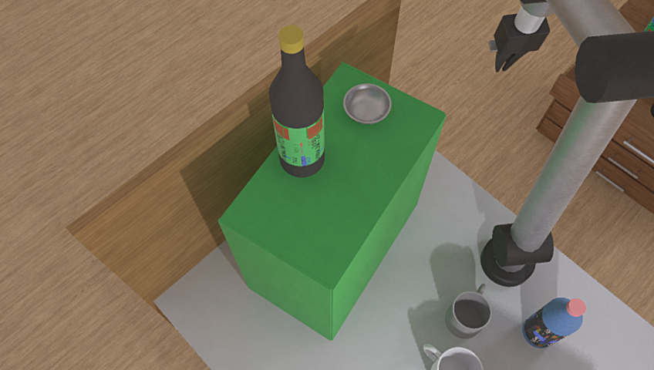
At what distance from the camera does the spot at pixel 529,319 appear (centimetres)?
115.6 centimeters
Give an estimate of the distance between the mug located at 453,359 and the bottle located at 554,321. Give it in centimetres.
22.4 centimeters
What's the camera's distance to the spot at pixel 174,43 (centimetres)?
257.9 centimeters
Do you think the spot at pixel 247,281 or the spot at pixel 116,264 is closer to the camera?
The spot at pixel 116,264
